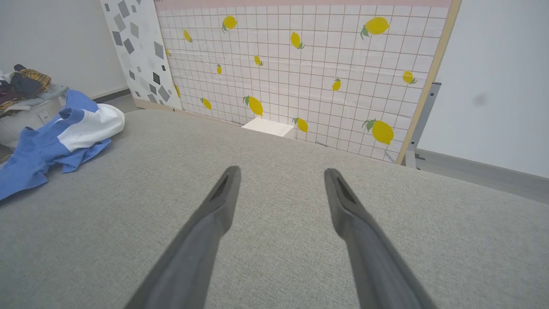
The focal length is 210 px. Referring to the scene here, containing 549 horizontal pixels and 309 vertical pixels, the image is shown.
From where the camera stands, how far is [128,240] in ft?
0.826

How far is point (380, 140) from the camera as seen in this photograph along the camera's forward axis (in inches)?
33.63

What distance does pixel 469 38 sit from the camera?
71.5cm

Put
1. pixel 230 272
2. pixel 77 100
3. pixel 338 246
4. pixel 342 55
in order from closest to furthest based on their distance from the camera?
pixel 230 272 → pixel 338 246 → pixel 77 100 → pixel 342 55

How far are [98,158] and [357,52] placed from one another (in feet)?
2.662

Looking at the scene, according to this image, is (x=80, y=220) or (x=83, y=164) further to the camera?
(x=83, y=164)

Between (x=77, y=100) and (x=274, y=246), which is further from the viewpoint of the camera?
(x=77, y=100)

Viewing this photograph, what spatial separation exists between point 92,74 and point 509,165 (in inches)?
106.29

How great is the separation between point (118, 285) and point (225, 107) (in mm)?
1063

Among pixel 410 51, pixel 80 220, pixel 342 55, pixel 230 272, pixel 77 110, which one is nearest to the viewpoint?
pixel 230 272

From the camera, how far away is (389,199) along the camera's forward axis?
30.4cm

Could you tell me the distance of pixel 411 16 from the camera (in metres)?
0.628

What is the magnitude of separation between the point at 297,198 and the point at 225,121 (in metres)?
1.032

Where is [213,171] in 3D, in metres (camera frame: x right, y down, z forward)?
(-0.102, 0.031, 0.355)

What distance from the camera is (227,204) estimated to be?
0.094 m

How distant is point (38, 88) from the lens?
1.090 meters

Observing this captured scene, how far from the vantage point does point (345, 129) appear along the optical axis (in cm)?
90.9

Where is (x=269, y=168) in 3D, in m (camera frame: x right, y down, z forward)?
(-0.008, 0.026, 0.364)

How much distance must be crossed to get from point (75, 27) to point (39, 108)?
2.614 ft

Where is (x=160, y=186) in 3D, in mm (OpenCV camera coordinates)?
(-177, 51, 328)

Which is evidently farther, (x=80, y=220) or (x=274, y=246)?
(x=80, y=220)

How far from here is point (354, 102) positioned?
0.835 meters

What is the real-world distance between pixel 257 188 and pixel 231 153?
0.369 feet
